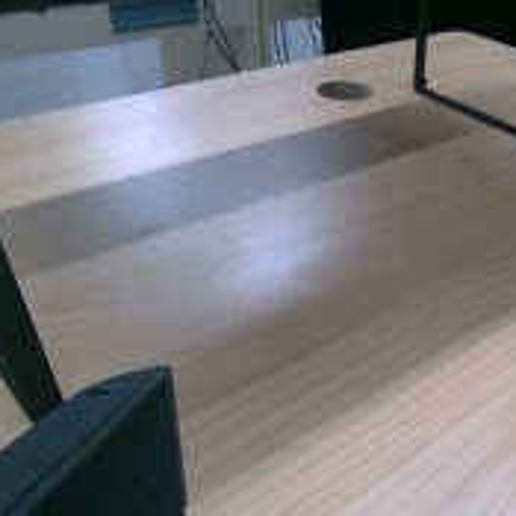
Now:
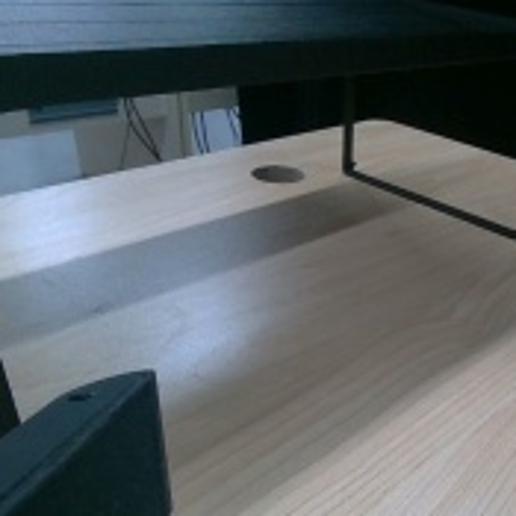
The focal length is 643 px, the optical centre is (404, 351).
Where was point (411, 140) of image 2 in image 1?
[493, 54]
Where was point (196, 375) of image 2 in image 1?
[235, 308]
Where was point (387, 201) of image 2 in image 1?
[459, 124]
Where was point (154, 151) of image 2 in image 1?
[233, 63]
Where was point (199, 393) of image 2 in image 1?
[237, 327]
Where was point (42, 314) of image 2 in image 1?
[90, 234]
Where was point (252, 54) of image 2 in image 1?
out of view
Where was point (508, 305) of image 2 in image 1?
out of view
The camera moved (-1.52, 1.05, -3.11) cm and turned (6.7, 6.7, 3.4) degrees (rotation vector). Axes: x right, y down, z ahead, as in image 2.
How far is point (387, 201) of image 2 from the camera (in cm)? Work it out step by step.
In image 1: (459, 124)
Lens distortion: small
Without the rotation = (459, 124) rotated by (-6.7, -6.7, -3.4) degrees = (372, 205)
Parallax in x = 372 - 387 = -15 px
Pixels from centre = 372 - 404 = -32 px
Depth = (focal length × move right - pixels from centre × move ahead) / parallax = (643 × (-1.52) - (-32) × (-3.11)) / (-15) = (-977.36 - 99.52) / (-15) = -1076.88 / (-15) = 71.8 cm
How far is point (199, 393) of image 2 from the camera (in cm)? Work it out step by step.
In image 1: (237, 327)
Lens distortion: small
Without the rotation = (237, 327) rotated by (-6.7, -6.7, -3.4) degrees = (154, 416)
Parallax in x = 154 - 199 = -45 px
Pixels from centre = 154 - 404 = -250 px
Depth = (focal length × move right - pixels from centre × move ahead) / parallax = (643 × (-1.52) - (-250) × (-3.11)) / (-45) = (-977.36 - 777.5) / (-45) = -1754.86 / (-45) = 39.0 cm
